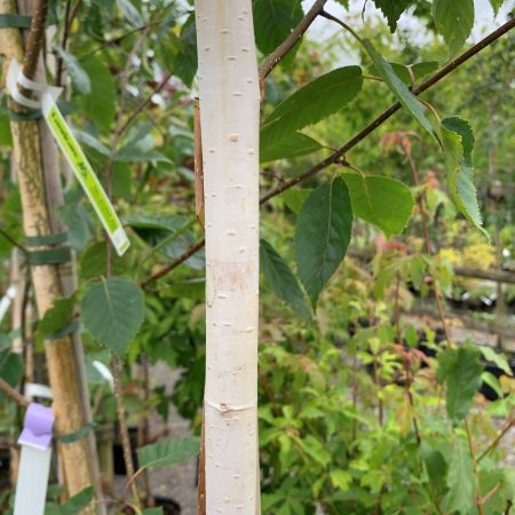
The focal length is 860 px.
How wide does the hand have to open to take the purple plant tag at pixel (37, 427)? 2.1 centimeters wide.
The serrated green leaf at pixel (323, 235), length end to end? 7.5 centimeters, roughly.
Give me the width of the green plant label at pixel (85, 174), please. Close to 1.2 centimeters.
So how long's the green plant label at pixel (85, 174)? Roughly 12.5 centimeters at its longest.
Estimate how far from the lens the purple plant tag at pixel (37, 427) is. About 61.3 centimeters.
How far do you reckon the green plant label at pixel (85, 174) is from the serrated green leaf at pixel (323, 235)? Estimated: 20.0 centimeters.
